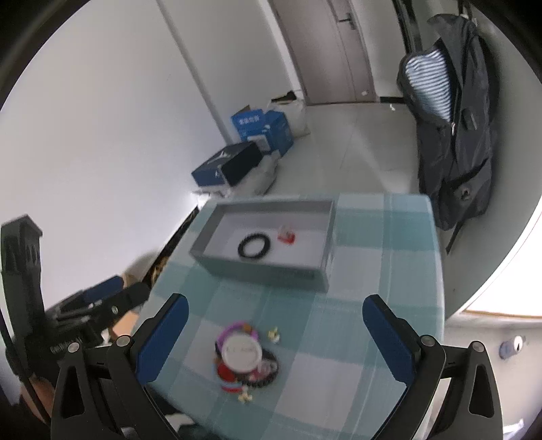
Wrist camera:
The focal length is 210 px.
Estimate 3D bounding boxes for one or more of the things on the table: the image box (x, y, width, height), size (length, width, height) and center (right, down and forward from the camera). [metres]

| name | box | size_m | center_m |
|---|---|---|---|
| gray open box | [190, 199, 145, 93] | [0.192, 0.108, 0.063] | [-0.010, 0.031, 0.280] |

